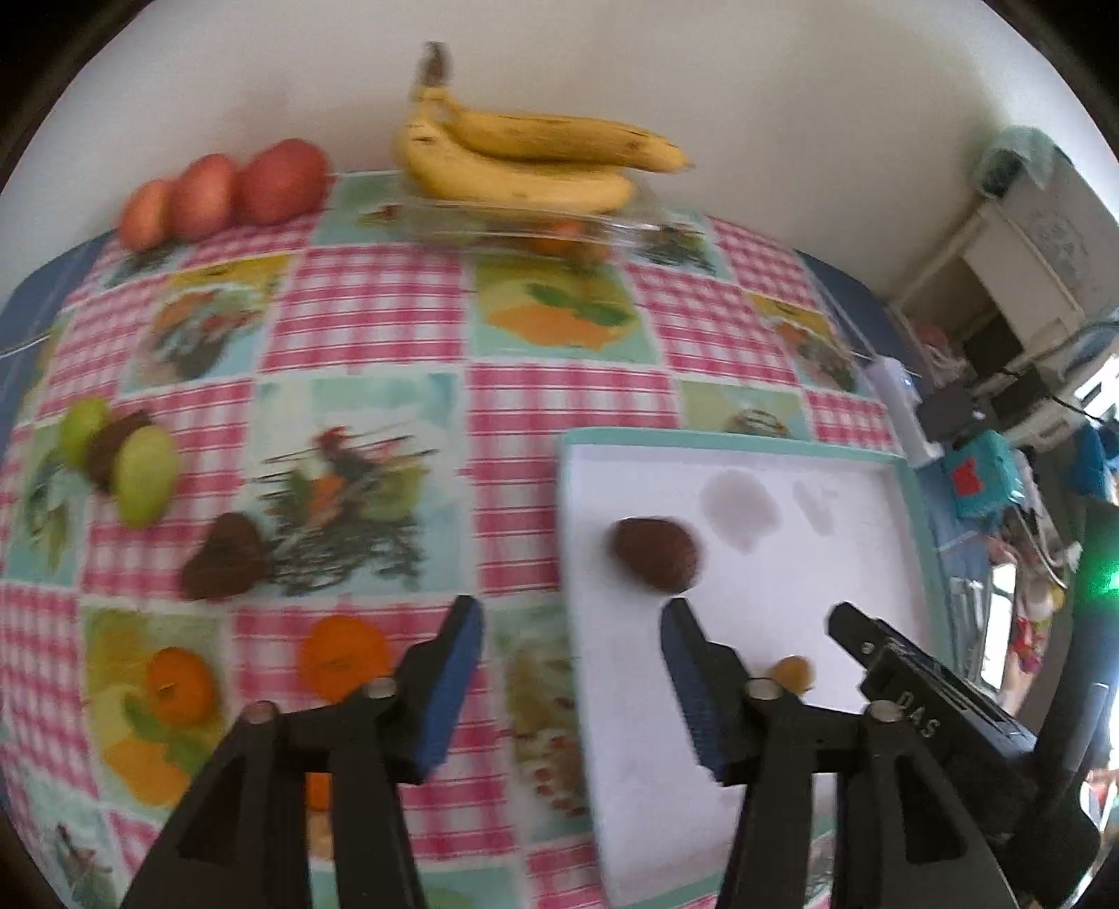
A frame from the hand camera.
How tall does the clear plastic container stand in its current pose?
~52 mm
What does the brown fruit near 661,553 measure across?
~31 mm
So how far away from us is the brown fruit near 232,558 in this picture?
~137 mm
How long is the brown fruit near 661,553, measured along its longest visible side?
~45 mm
